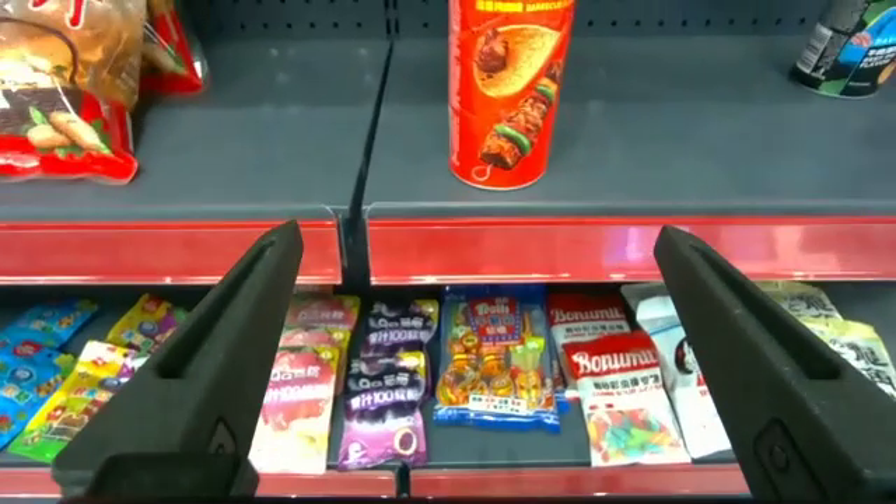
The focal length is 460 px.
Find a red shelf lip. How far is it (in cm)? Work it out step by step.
Pixel: (489, 251)
Edge pixels: (632, 219), (632, 281)
Apparent size = 281 - 219 = 62 px
Actual size ~ 3.8 cm
Distance from the camera = focal length * actual size / apparent size = 460 * 3.8 / 62 = 28.2 cm
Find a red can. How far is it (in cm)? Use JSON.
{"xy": [507, 84], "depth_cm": 24.1}
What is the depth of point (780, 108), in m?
0.37
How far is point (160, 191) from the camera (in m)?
0.29
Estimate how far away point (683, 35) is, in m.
0.48
